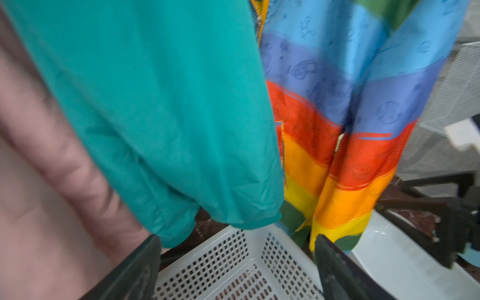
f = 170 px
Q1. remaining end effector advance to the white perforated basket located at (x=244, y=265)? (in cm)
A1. 16.1 cm

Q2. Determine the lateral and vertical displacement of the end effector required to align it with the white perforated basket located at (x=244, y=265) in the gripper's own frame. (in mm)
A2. 11 mm to the right, then 292 mm down

